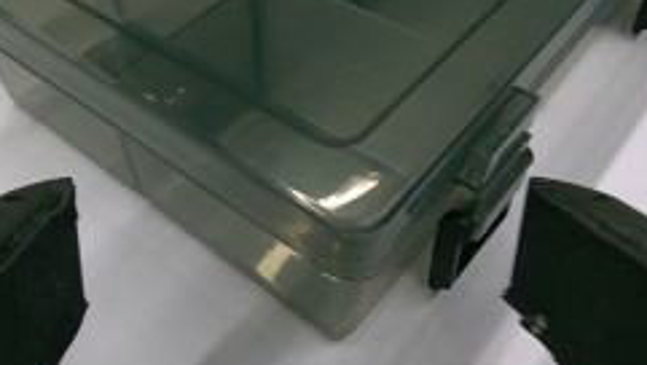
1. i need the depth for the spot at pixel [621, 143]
Roughly 6.6 in.
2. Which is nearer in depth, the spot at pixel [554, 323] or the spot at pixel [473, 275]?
The spot at pixel [554, 323].
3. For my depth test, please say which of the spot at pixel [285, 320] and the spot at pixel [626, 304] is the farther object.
The spot at pixel [285, 320].
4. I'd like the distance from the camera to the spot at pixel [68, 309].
Roughly 3.5 in.
